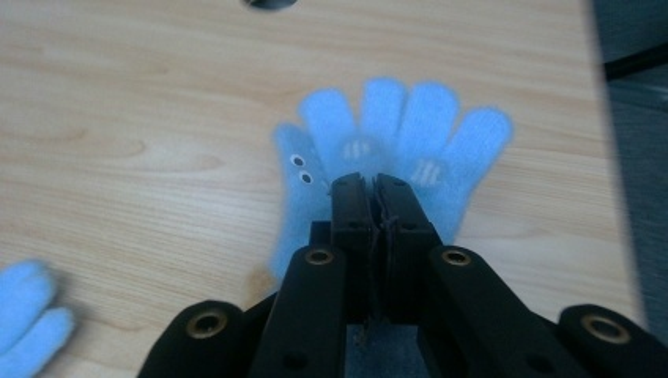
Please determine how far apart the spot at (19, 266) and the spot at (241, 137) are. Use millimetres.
about 127 mm

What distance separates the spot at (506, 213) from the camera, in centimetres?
about 18.5 cm

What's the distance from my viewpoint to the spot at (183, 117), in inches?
about 8.6 in

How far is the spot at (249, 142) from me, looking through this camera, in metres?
about 0.209 m

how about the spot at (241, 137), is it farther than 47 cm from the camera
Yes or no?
no

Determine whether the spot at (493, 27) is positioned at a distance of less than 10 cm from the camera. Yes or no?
no

